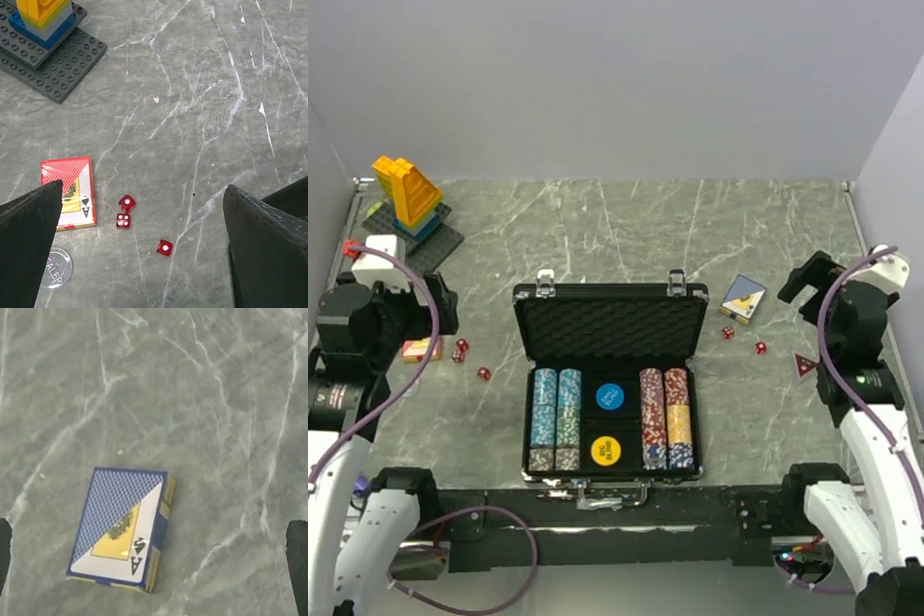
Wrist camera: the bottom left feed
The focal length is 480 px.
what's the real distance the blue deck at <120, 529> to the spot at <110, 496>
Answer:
3.0 cm.
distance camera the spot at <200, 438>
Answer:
39.7 cm.
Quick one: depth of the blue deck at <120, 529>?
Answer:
36.4 cm.
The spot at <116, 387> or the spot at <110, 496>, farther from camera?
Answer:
The spot at <116, 387>.
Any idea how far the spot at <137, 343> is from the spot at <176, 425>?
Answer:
10.4 cm.
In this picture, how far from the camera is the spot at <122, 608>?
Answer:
36.0 cm.
